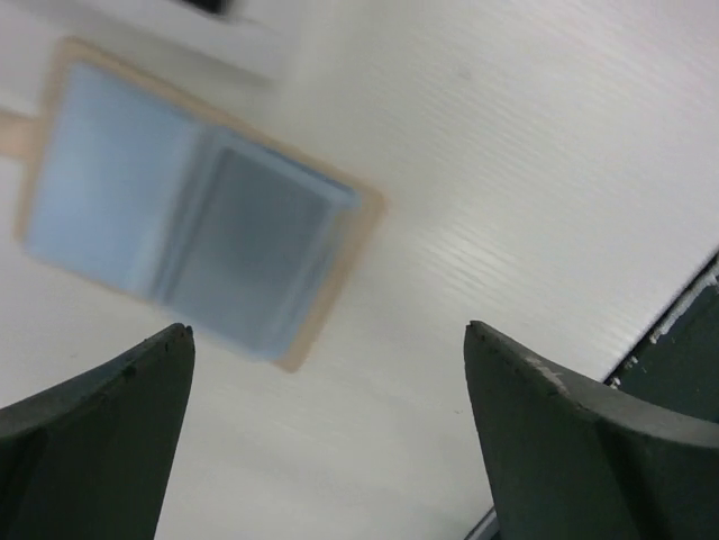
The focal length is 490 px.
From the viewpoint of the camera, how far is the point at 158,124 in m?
0.213

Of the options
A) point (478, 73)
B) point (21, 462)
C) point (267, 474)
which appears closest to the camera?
point (21, 462)

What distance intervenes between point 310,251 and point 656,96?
0.162m

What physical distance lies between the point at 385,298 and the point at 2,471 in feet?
0.626

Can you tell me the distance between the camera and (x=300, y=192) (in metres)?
0.223

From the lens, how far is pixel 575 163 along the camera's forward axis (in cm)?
21.8

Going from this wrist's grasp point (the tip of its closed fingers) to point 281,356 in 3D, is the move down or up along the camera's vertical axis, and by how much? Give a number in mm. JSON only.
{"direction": "down", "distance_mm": 26}

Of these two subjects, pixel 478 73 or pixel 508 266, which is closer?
pixel 478 73

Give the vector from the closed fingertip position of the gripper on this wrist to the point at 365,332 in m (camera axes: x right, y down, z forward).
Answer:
(0.013, 0.013, 0.100)

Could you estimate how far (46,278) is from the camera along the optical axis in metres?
0.240

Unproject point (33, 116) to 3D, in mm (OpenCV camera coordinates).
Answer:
(-148, -70, 212)

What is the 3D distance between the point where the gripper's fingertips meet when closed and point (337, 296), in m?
0.093

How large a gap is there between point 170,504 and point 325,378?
13.6 centimetres

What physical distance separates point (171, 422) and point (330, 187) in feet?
0.424

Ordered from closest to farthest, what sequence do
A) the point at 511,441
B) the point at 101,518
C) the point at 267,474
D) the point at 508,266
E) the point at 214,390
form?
the point at 101,518, the point at 511,441, the point at 508,266, the point at 214,390, the point at 267,474

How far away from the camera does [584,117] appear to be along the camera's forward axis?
21.1cm

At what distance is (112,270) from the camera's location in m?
0.238

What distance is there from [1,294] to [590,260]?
0.296 m

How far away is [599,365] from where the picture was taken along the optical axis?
0.831 feet

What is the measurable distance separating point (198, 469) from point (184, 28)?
0.774 ft

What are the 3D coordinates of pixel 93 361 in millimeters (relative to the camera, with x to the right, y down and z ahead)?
(-145, 50, 257)

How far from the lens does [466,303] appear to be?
0.242m

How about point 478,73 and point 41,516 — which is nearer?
point 41,516

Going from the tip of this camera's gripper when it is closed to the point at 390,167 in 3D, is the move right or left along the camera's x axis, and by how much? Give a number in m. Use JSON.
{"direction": "right", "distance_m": 0.023}

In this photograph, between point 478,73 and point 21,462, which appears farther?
point 478,73

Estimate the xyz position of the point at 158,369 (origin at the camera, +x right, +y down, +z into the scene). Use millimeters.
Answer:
(-49, 24, 116)

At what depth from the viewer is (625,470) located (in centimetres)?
6.9
